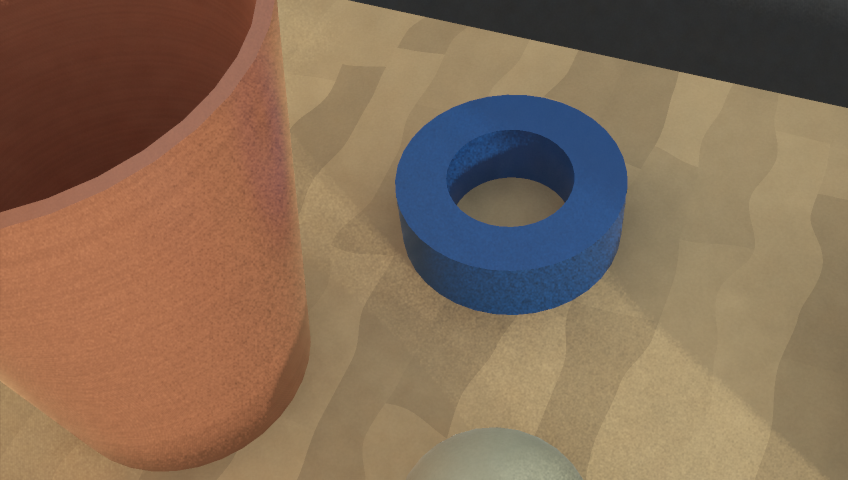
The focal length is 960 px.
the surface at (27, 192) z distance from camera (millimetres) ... 217
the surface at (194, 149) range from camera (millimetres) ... 139
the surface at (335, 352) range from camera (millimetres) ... 235
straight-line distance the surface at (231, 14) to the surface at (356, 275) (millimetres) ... 85
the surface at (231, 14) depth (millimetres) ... 185
